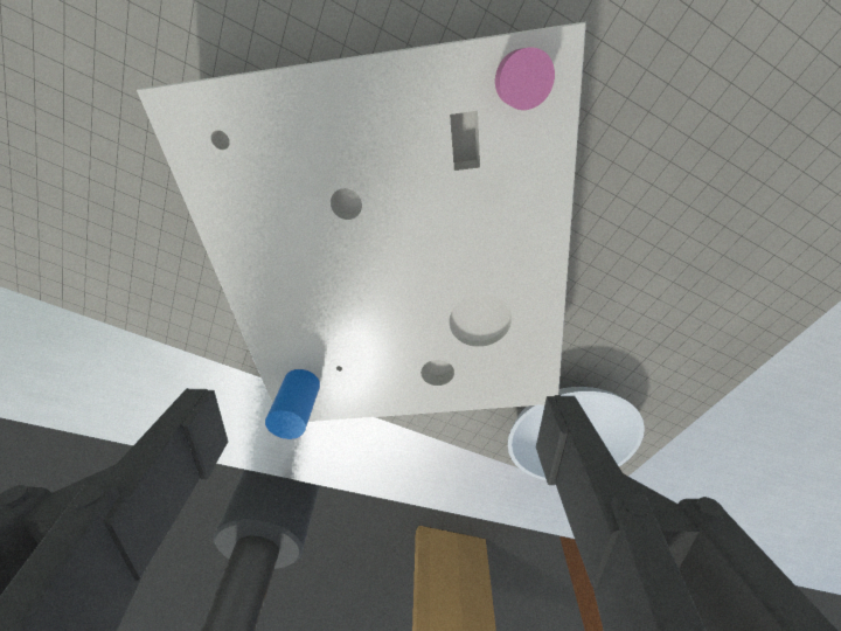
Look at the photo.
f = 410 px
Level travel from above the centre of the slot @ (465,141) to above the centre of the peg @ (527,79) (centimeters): 3.1
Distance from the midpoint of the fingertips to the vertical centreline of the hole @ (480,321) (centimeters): 5.2
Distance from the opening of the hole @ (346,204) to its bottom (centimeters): 0.9
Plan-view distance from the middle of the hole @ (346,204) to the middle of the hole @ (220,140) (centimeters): 5.8
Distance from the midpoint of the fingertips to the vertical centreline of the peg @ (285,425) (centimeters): 9.9
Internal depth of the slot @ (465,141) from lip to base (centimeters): 1.7
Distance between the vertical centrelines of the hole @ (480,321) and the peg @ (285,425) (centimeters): 11.4
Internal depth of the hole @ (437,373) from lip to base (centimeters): 1.0
